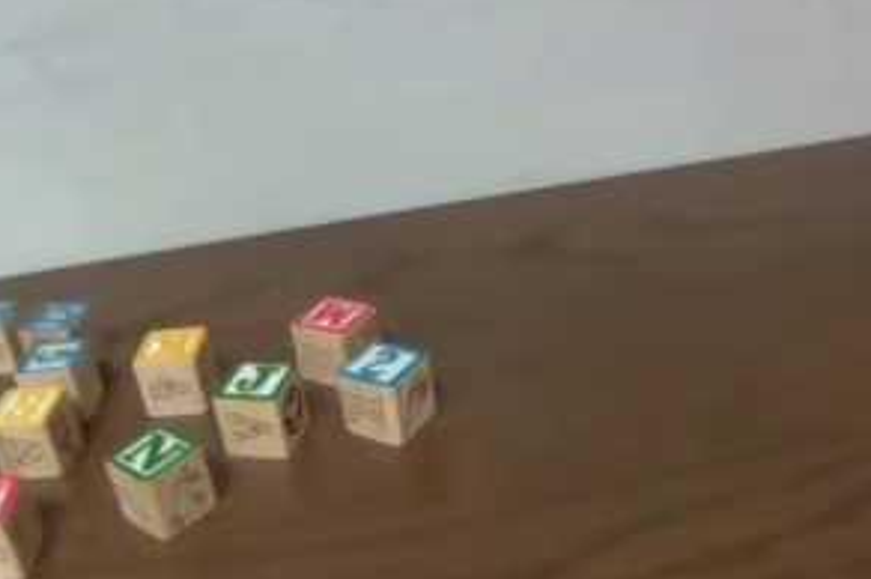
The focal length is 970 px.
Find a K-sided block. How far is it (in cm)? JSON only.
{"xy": [162, 473], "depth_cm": 37.1}
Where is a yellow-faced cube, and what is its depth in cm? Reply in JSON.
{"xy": [37, 437], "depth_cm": 42.1}
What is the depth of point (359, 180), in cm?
60.6
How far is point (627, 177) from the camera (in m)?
0.595
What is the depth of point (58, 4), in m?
0.550
